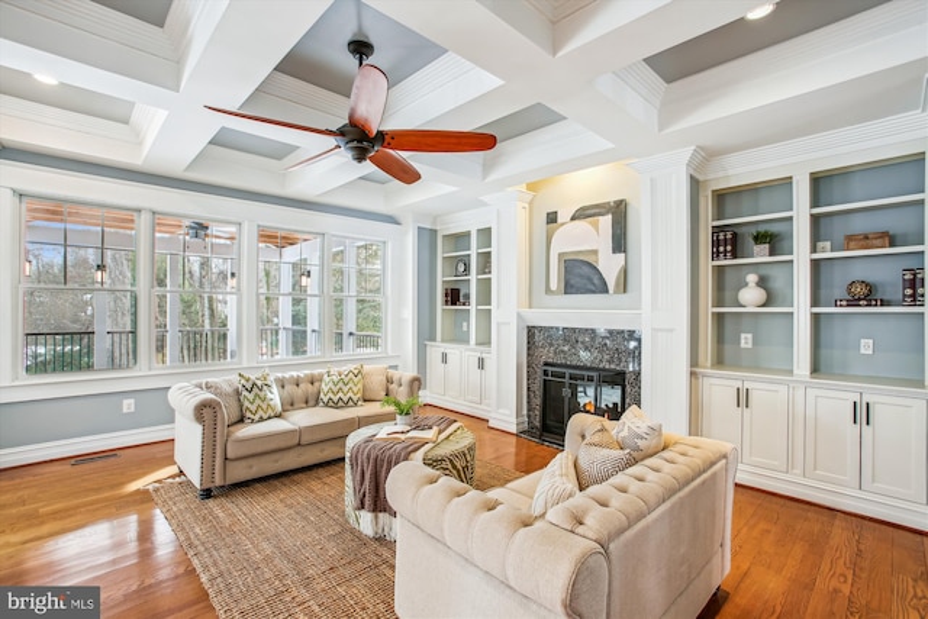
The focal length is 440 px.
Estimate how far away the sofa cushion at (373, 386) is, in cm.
444.1
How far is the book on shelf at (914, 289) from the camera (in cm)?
302.5
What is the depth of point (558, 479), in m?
1.69
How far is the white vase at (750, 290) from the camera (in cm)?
370.9
